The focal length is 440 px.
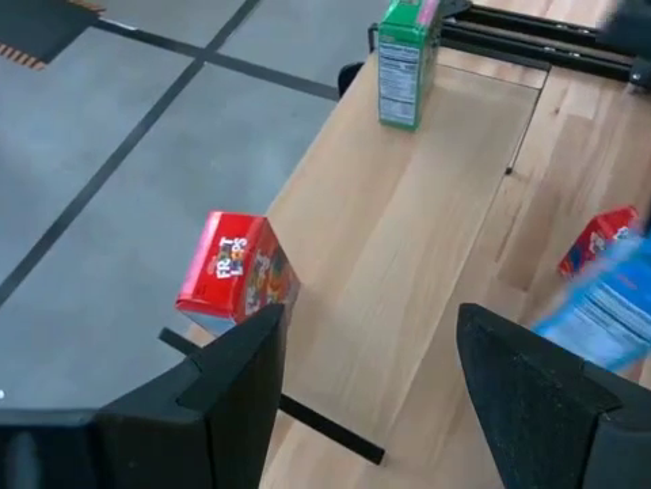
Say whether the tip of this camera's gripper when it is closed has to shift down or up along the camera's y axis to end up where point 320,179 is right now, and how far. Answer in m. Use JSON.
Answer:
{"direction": "up", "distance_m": 0.086}

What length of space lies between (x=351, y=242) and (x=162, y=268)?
1372 mm

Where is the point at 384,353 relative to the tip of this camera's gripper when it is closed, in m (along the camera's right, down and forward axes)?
(0.036, 0.070, 0.252)

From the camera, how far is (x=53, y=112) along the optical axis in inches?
83.95

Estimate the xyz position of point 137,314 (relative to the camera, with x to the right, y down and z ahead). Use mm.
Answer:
(-659, 246, 1556)

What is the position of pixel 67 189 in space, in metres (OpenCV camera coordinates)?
(-1.096, -0.233, 1.885)

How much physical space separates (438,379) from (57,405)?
4.728 ft

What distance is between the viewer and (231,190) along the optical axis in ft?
5.74

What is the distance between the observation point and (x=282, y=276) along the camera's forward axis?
349mm

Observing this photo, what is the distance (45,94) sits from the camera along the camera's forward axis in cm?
220.2

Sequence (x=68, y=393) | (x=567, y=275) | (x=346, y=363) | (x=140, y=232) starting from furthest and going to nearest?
(x=140, y=232)
(x=68, y=393)
(x=567, y=275)
(x=346, y=363)

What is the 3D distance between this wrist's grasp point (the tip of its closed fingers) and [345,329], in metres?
0.27

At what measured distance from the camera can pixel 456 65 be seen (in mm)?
693

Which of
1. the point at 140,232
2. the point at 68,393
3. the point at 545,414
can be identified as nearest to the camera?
the point at 545,414

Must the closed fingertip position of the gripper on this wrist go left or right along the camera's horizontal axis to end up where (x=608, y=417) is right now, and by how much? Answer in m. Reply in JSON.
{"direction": "right", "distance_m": 0.024}

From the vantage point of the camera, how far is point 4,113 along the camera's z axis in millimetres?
2180

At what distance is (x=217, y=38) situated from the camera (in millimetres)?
2204

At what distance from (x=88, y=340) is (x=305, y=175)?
140.8cm

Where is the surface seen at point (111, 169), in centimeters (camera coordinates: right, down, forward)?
(-91.3, -32.2, 190.0)

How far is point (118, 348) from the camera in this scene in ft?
4.95

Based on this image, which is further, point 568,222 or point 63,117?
point 63,117

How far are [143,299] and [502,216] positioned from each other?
136.5 centimetres

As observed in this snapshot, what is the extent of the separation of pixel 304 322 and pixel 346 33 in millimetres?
2014

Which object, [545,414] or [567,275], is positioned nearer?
[545,414]

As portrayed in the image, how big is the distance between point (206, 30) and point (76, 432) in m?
2.54

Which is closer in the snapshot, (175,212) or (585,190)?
(585,190)

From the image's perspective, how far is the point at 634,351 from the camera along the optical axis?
225mm
